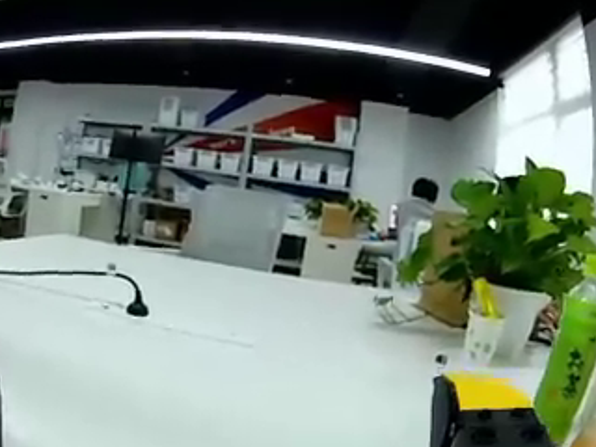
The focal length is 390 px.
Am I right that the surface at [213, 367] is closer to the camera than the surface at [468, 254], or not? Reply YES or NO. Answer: YES
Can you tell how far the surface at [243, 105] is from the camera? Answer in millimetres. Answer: 5221
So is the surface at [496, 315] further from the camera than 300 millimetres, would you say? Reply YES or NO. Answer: YES
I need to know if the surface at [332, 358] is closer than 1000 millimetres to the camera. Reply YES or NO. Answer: YES
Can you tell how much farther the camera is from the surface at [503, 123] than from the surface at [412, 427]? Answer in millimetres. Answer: 3394
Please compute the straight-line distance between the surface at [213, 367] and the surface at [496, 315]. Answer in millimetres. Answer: 471
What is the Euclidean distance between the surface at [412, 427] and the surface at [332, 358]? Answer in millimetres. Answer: 203
